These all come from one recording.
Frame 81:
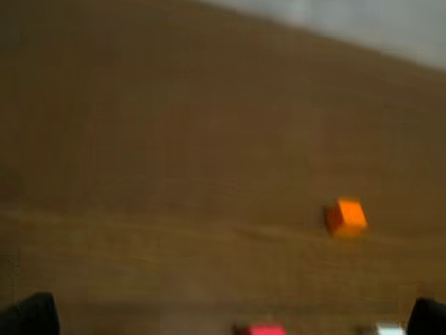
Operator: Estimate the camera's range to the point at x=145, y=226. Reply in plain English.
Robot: It's 300 millimetres away.
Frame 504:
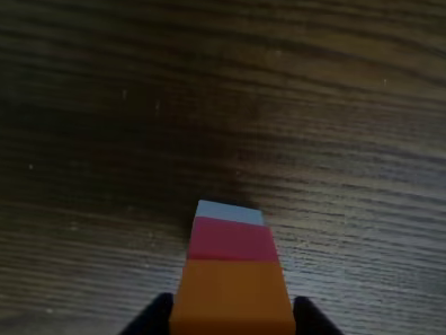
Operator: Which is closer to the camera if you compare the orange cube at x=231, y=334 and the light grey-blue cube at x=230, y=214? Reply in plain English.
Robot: The orange cube, it seems.
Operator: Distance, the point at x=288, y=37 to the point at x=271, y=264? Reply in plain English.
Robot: Around 84 millimetres, point to point.
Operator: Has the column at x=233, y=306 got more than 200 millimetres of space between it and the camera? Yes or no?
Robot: No.
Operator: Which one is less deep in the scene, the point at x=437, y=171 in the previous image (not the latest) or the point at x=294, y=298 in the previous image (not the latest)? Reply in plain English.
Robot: The point at x=294, y=298 in the previous image (not the latest) sits closer.
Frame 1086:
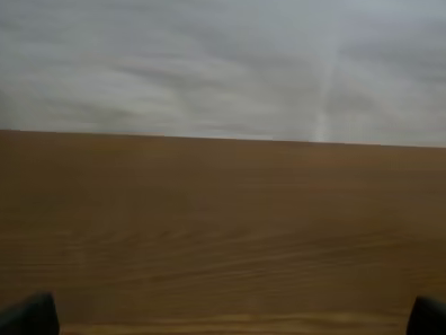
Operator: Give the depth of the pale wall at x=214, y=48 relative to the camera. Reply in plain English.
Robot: 588 millimetres, roughly.
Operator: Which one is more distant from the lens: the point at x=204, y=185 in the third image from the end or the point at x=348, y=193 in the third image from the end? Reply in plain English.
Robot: That's the point at x=348, y=193 in the third image from the end.
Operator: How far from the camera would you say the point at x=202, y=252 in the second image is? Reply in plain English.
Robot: Roughly 102 millimetres.
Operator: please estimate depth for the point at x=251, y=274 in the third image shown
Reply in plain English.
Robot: Estimated at 354 millimetres.
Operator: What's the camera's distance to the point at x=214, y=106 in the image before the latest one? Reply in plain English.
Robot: Estimated at 142 millimetres.
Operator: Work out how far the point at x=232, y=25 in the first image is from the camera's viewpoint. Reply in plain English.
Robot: The camera is 535 millimetres from the point at x=232, y=25 in the first image.
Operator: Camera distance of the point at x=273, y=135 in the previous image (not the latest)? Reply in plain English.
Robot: Maybe 144 millimetres.
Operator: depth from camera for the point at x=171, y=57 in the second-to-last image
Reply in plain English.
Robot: Around 139 millimetres.
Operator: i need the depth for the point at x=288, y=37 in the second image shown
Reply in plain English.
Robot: Roughly 137 millimetres.
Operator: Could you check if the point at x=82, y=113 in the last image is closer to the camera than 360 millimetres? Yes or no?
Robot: No.
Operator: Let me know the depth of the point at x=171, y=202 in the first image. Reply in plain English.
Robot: I'd say 322 millimetres.
